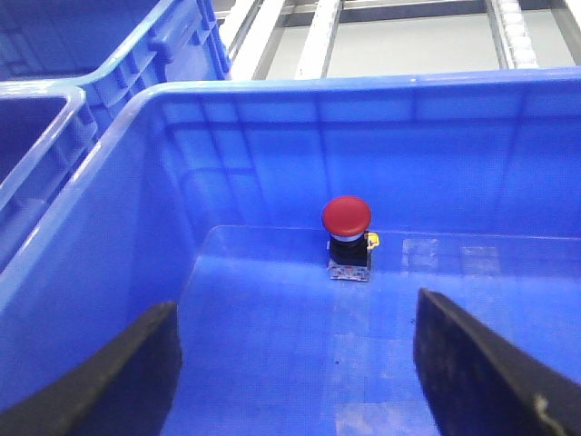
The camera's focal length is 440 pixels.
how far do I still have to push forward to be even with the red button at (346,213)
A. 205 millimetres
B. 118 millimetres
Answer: A. 205 millimetres
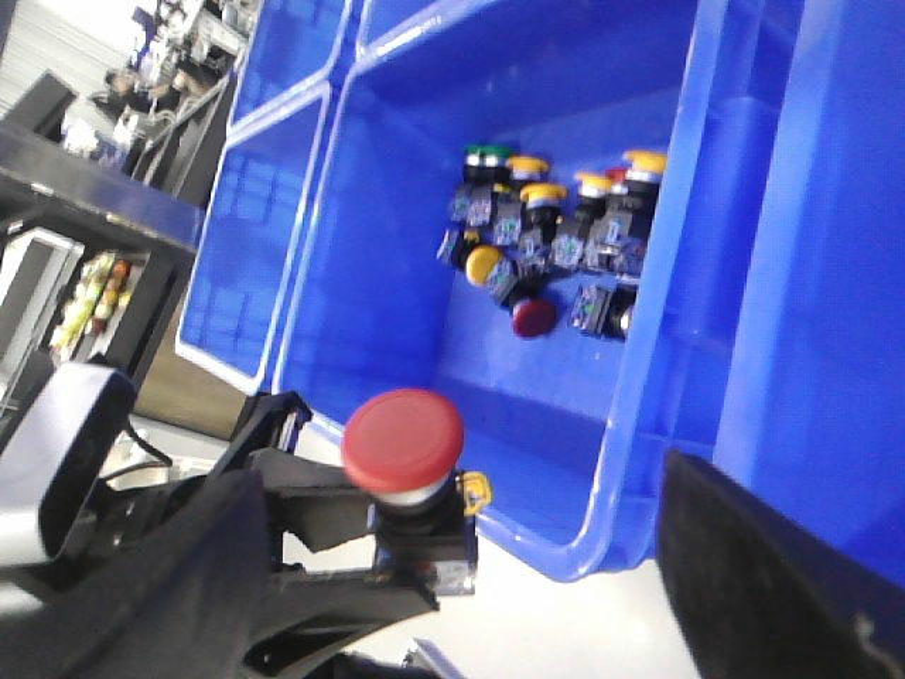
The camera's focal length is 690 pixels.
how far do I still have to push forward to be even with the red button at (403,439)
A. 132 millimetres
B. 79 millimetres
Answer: B. 79 millimetres
